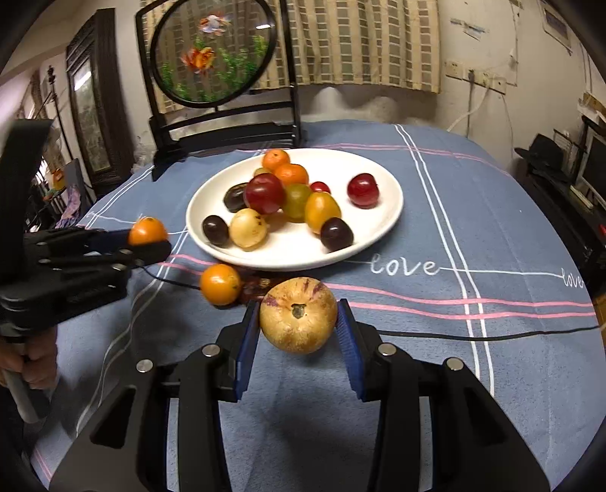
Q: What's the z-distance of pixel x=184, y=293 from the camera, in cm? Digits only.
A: 20.5
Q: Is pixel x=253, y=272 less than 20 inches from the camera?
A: Yes
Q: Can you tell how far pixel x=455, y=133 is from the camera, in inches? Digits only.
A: 31.1
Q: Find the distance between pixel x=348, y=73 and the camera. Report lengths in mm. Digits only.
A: 729
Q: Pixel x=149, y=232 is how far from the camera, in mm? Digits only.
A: 155
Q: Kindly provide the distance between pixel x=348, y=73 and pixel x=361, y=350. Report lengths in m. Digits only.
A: 0.993
